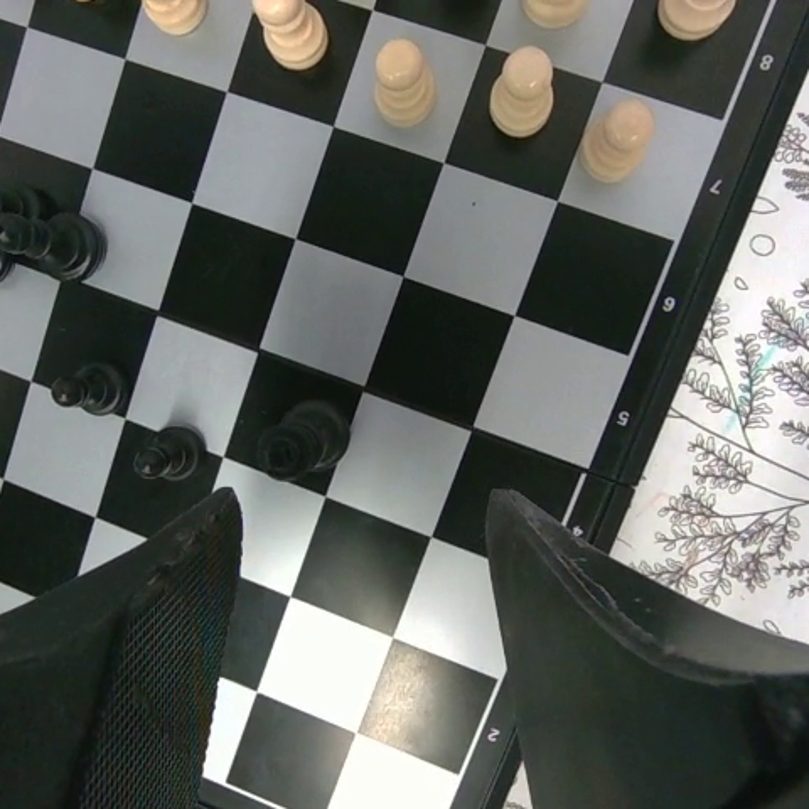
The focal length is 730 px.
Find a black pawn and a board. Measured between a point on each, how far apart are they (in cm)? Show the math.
Black pawn: pixel (305, 442), depth ≈ 18.8 cm
Board: pixel (405, 273), depth ≈ 19.8 cm
Gap across the image ≈ 5.2 cm
Depth gap = 19.8 − 18.8 = 1.0 cm
Straight-line distance = √(gap across the image² + depth gap²) = √(5.2² + 1.0²) = 5.3 cm
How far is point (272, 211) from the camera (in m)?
0.20
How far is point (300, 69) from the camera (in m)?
0.20
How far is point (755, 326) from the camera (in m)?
0.20
